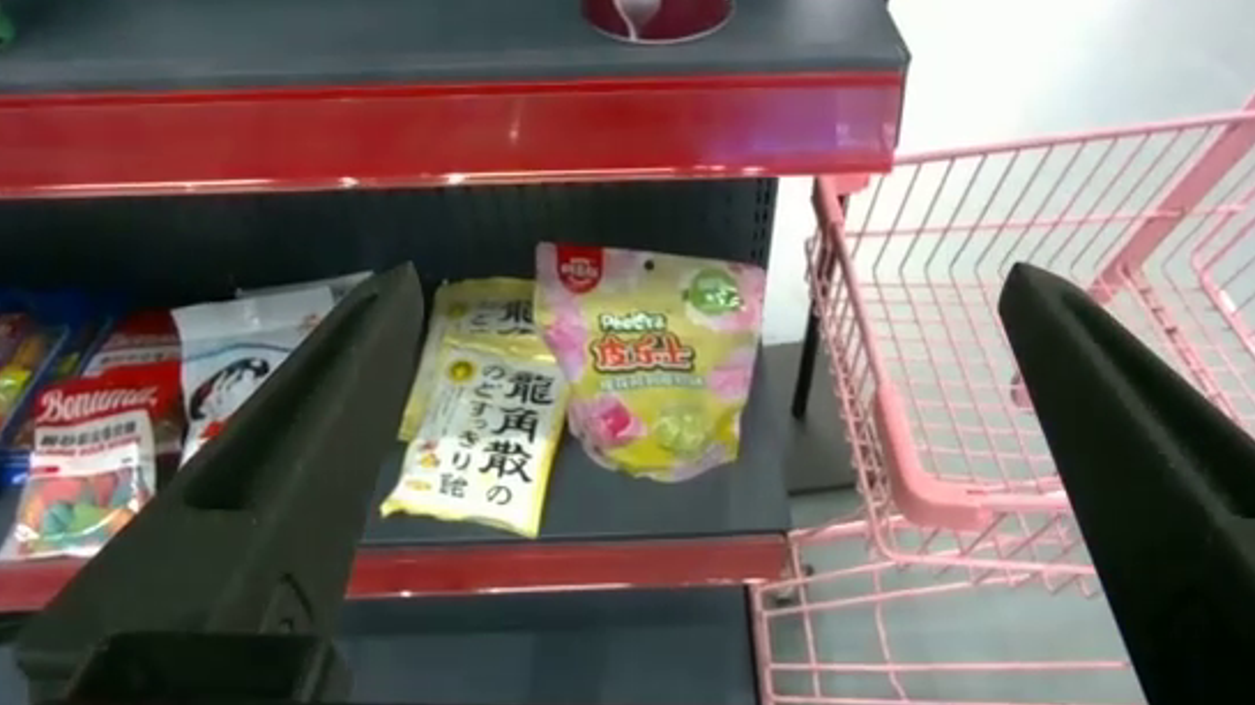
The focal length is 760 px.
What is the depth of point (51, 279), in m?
0.771
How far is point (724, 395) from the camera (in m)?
0.576
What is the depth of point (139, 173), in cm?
30.9
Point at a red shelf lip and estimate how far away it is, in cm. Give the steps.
Location: (240, 141)
Opposite edges: (407, 86), (410, 185)
Apparent size = sqrt((410 - 407)^2 + (185 - 86)^2) = 99 px
Actual size ≈ 3.9 cm
Distance from the camera = focal length * actual size / apparent size = 760 * 3.9 / 99 = 29.9 cm
